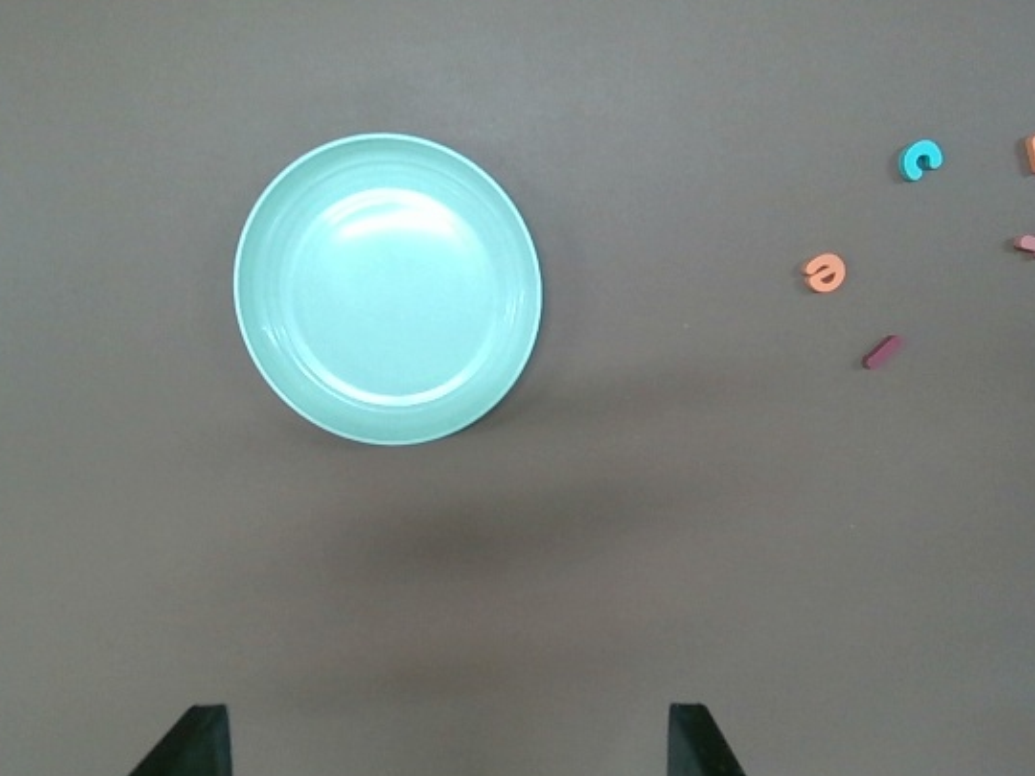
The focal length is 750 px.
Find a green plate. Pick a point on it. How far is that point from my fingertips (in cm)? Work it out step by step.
Where the fingertips would meet: pixel (451, 720), depth ≈ 16.4 cm
Green plate: pixel (388, 290), depth ≈ 49.5 cm
Ahead = object depth − fingertip depth = 49.5 − 16.4 = 33.1 cm
Right of the fingertips ≈ -6.3 cm
Down from the fingertips ≈ -16.2 cm
Distance = √(ahead² + right² + down²) = √(33.1² + (-6.3)² + (-16.2)²) = 37.4 cm
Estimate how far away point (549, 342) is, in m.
0.51
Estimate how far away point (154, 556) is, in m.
0.54
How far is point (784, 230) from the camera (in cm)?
49.5
